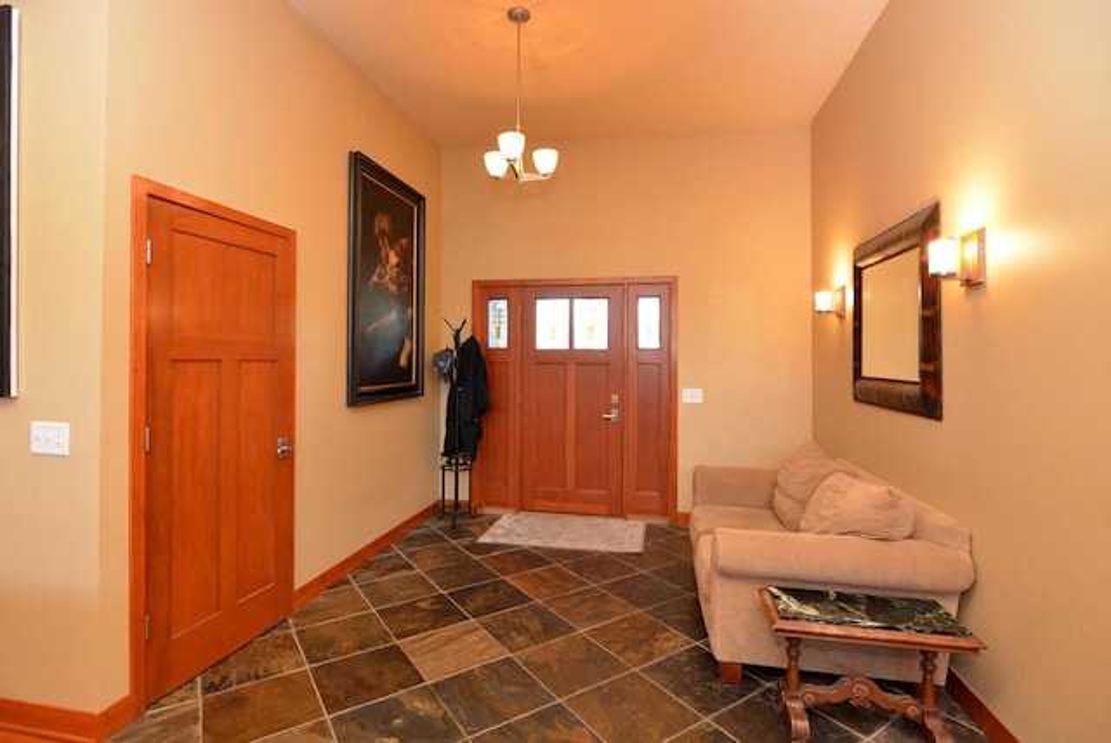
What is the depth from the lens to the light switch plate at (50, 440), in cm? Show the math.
Edges: (30, 438), (70, 438)
Actual size across the view ~ 15.9 cm
Apparent size = 70 - 30 = 40 px
Focal length ~ 530 px
Depth = focal length * actual size / apparent size = 530 * 15.9 / 40 = 210.7 cm
